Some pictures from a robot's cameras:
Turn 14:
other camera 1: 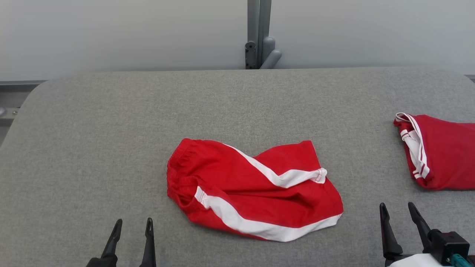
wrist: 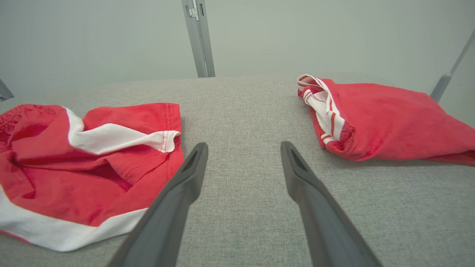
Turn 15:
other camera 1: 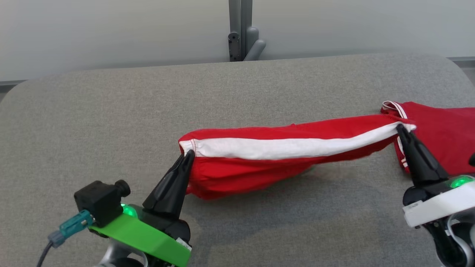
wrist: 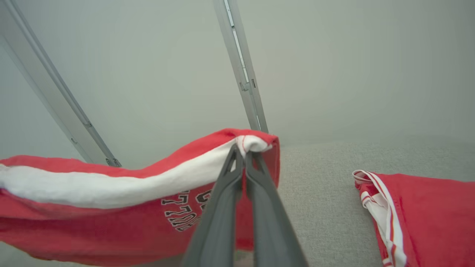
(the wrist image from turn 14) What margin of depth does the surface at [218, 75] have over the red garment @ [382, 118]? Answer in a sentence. It's 55.8 cm farther away.
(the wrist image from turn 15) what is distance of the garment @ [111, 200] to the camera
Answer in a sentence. It's about 13.0 cm away.
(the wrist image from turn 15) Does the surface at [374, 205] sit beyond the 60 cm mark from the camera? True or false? False.
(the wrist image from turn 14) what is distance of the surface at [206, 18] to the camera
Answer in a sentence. It's about 64.7 cm away.
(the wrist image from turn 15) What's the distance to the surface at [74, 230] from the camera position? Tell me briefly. Approximately 16.6 cm.
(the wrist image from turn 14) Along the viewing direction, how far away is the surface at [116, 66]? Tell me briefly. Looks like 75.6 cm.
